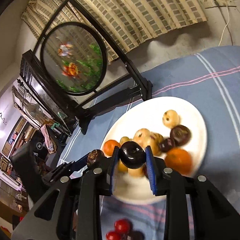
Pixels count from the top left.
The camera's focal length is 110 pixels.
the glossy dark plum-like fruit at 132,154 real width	1.2 in
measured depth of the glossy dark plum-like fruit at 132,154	4.4 in
